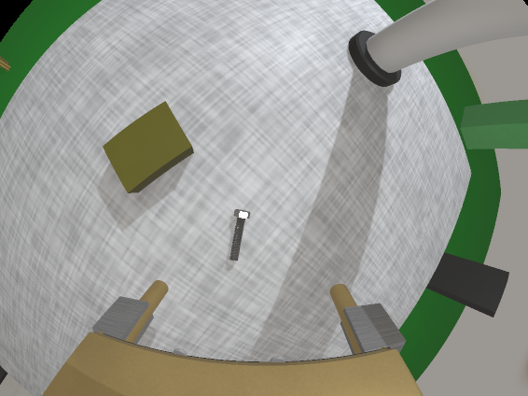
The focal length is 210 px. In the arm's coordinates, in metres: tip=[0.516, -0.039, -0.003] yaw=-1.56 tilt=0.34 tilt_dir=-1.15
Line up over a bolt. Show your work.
Bolt: at (238, 233)
Where the gripper would land: (229, 256)
Error right in the picture ≈ 0.007 m
Error up in the picture ≈ 0.023 m
Picture right, in the arm's axes = (cos(yaw), sin(yaw)) = (cos(-1.56), sin(-1.56)) = (0.011, -1.000)
Picture up, in the arm's axes = (-sin(yaw), cos(yaw)) = (1.000, 0.011)
Move = error right * picture right + error up * picture up = 0.007 * (0.011, -1.000) + 0.023 * (1.000, 0.011) = (0.023, -0.007) m
Target = tip + move = (0.516, -0.039) + (0.023, -0.007) = (0.539, -0.046) m
Distance to move = sqrt(0.023^2 + (-0.007)^2) = 0.024 m
Lined up before moving (within 0.02 m)? 0.024 >= 0.02, so no
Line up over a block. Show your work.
Block: at (147, 148)
Where the gripper would land: (229, 256)
Error right in the picture ≈ -0.065 m
Error up in the picture ≈ 0.093 m
Picture right, in the arm's axes = (cos(yaw), sin(yaw)) = (cos(-1.56), sin(-1.56)) = (0.011, -1.000)
Picture up, in the arm's axes = (-sin(yaw), cos(yaw)) = (1.000, 0.011)
Move = error right * picture right + error up * picture up = -0.065 * (0.011, -1.000) + 0.093 * (1.000, 0.011) = (0.092, 0.066) m
Target = tip + move = (0.516, -0.039) + (0.092, 0.066) = (0.608, 0.027) m
Distance to move = sqrt(0.092^2 + 0.066^2) = 0.113 m
Lined up before moving (within 0.02 m)? 0.113 >= 0.02, so no
